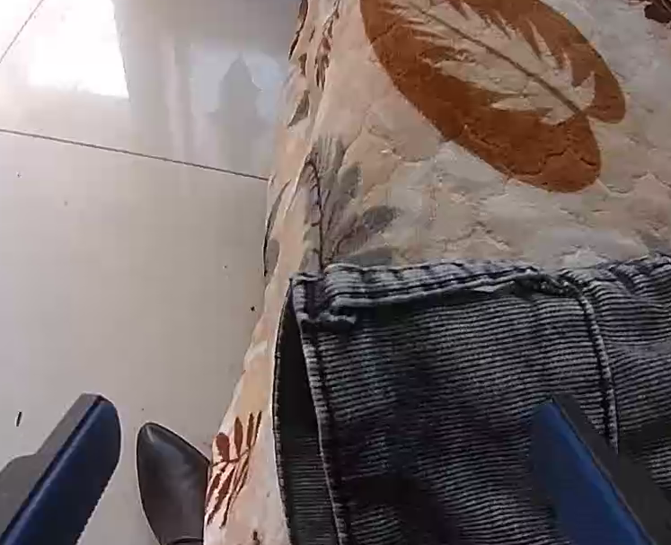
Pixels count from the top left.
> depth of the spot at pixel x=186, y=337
Approximately 58.7 centimeters.
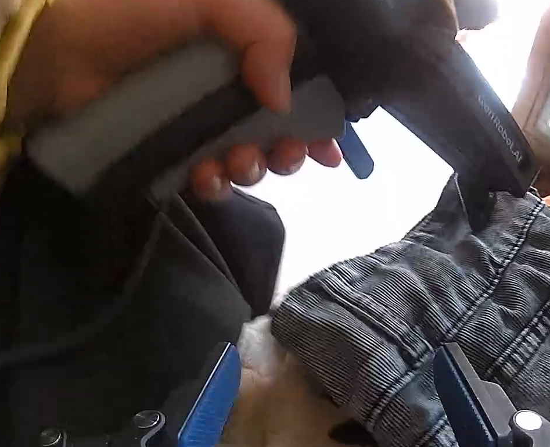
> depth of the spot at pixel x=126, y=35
Approximately 9.2 centimeters.
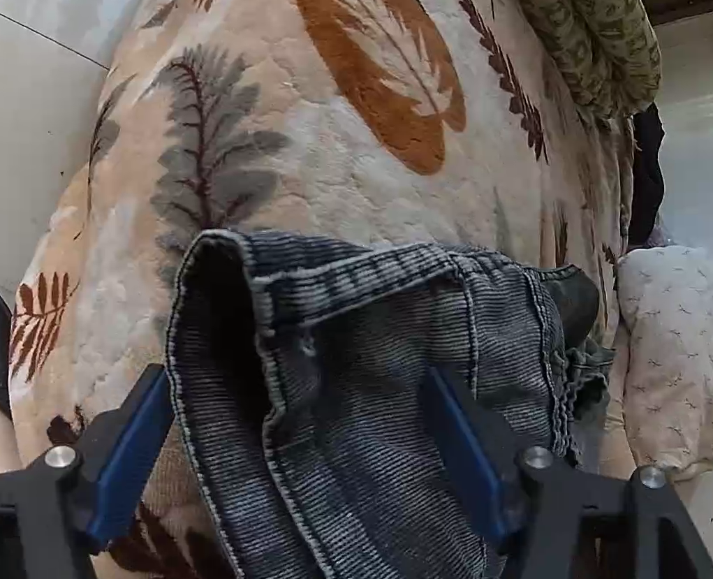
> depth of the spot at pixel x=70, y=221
Approximately 32.0 centimeters.
